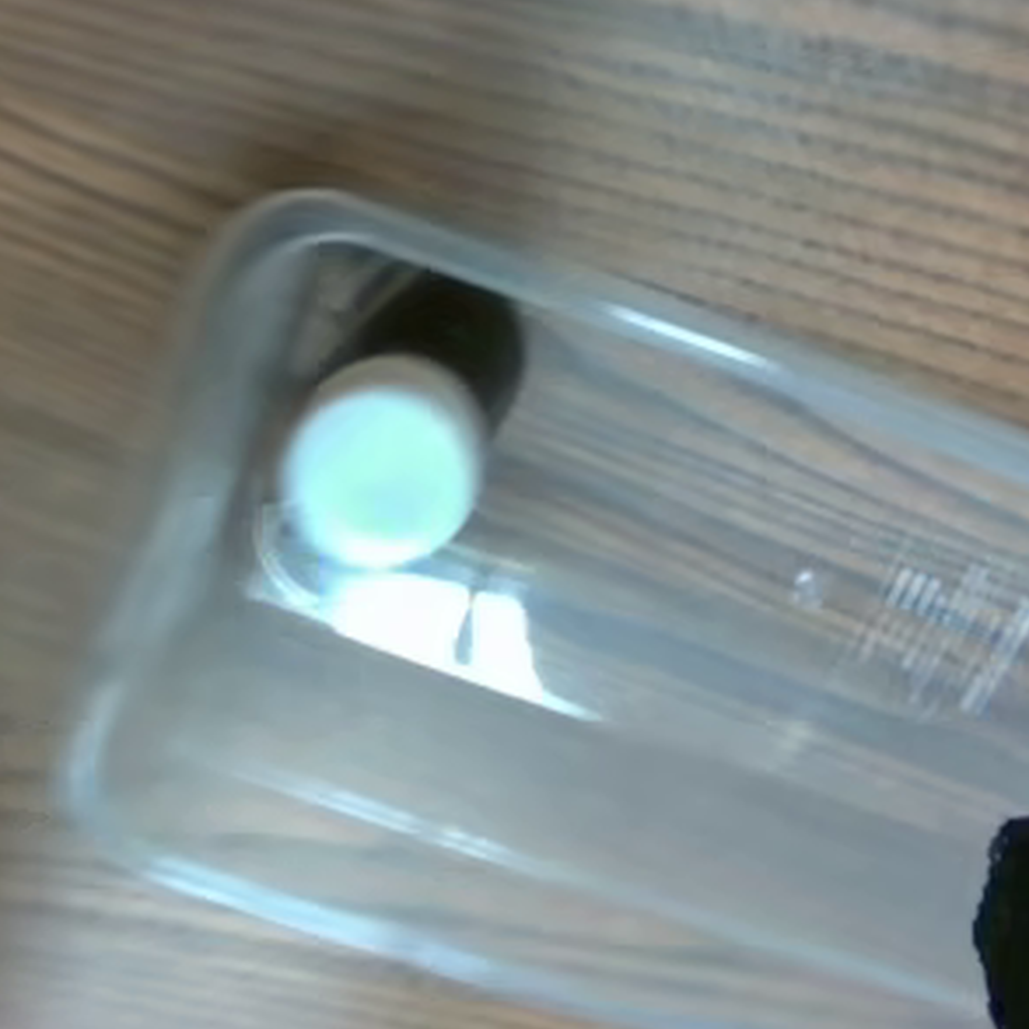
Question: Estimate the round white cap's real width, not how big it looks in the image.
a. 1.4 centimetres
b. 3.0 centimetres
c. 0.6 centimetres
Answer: b.

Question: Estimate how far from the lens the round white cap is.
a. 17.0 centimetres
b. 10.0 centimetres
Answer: a.

